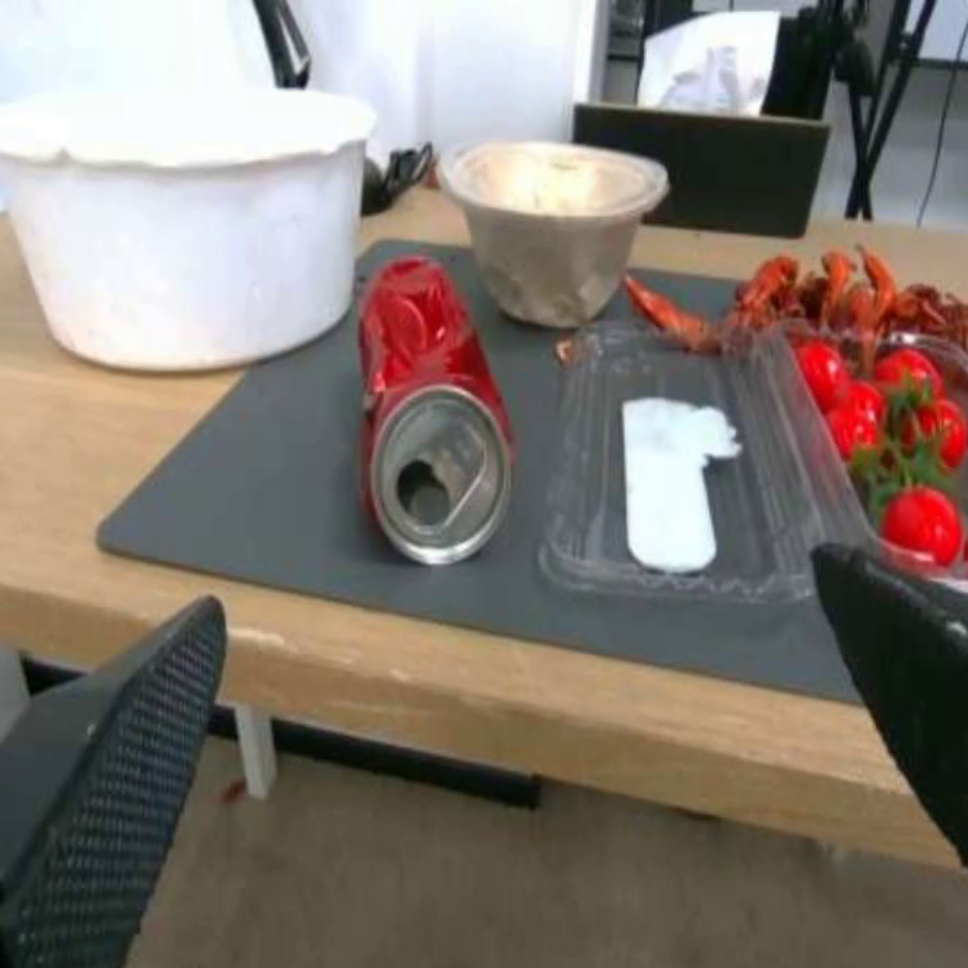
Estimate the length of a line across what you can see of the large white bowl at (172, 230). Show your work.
Real size: about 18.5 cm
Edges: (16, 234), (356, 226)
Size in pixels = sqrt((356 - 16)^2 + (234 - 226)^2) = 340 px
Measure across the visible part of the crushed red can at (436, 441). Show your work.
Real size: about 13.3 cm
Edges: (433, 260), (439, 563)
Size in pixels = sqrt((439 - 433)^2 + (563 - 260)^2) = 303 px
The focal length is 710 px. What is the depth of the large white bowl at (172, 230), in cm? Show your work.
Depth = focal length * real size / size in pixels = 710 * 18.5 / 340 = 38.6 cm
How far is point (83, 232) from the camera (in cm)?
36.0
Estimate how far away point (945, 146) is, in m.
2.27
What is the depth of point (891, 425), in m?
0.33
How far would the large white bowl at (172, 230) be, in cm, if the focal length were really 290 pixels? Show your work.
Depth = focal length * real size / size in pixels = 290 * 18.5 / 340 = 15.8 cm
